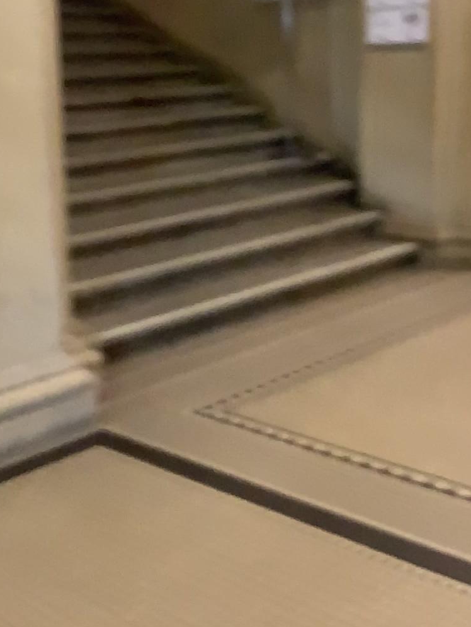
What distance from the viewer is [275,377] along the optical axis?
4431mm

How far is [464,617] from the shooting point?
8.65 feet

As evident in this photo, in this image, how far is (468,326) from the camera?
16.7 feet

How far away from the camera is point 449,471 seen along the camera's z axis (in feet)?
11.4

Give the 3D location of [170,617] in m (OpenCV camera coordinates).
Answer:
(-0.16, 0.76, 2.64)

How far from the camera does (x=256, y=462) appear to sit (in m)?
3.57

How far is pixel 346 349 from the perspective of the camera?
4774 mm

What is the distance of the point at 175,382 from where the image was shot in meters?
4.42

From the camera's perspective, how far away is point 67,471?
11.6 feet

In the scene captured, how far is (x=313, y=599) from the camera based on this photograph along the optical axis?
8.93ft
